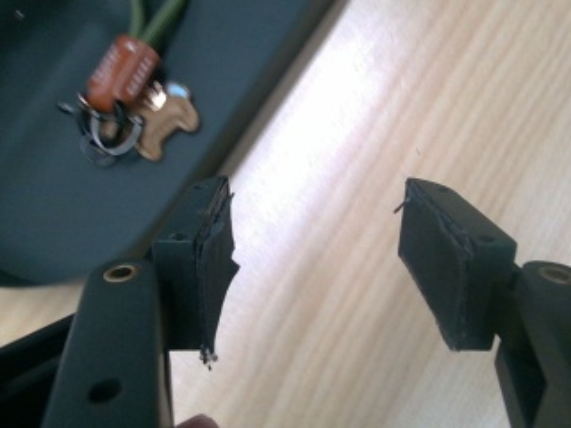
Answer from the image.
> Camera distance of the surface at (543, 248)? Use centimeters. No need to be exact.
18
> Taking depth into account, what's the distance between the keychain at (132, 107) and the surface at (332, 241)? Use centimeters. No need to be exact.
12
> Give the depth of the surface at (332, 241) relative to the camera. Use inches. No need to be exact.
7
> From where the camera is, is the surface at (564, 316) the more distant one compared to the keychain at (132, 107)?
no
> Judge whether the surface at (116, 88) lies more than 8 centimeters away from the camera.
yes
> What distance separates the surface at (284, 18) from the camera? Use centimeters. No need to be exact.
21
